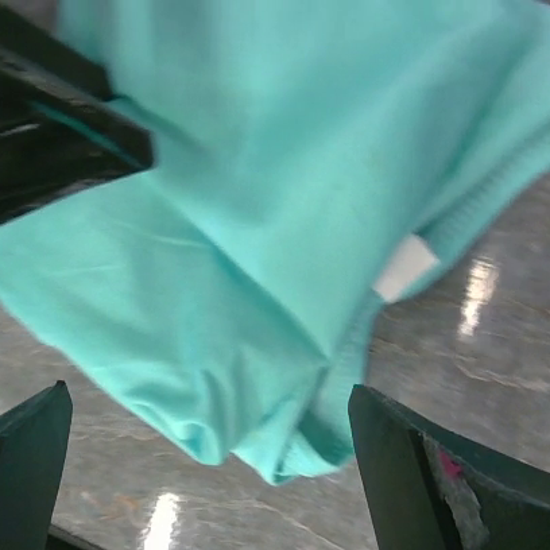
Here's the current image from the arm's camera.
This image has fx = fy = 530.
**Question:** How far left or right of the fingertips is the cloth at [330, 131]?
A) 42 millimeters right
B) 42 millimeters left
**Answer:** A

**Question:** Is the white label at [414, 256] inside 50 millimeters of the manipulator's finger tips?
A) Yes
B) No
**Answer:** B

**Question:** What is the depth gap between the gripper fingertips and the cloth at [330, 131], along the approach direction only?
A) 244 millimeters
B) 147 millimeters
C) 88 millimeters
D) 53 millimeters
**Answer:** C

